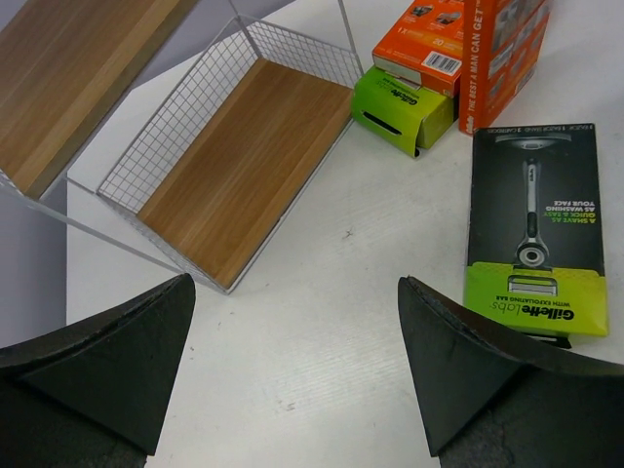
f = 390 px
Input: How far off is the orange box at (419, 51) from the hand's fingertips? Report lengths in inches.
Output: That's about 13.0 inches.
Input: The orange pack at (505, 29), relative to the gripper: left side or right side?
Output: I'd say right.
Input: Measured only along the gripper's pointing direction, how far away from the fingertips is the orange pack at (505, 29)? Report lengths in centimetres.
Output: 23.6 centimetres along the approach axis.
